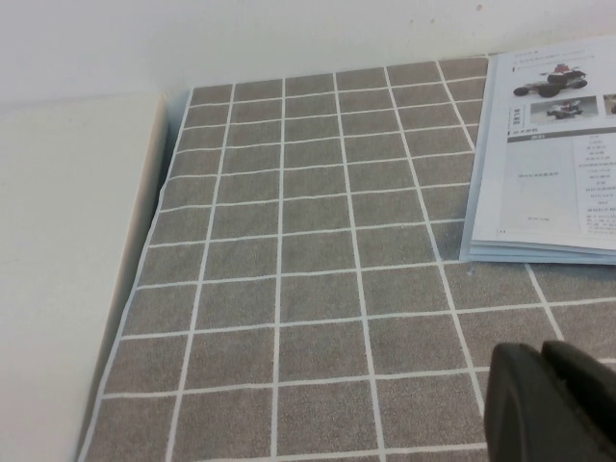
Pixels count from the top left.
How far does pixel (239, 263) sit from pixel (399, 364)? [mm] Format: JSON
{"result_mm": 127}
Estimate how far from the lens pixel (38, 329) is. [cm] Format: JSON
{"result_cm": 34.9}
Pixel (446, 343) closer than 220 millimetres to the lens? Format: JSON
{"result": false}
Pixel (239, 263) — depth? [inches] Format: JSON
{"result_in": 14.9}
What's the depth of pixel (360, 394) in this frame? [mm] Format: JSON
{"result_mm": 294}
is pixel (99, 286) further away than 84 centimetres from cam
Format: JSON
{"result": false}
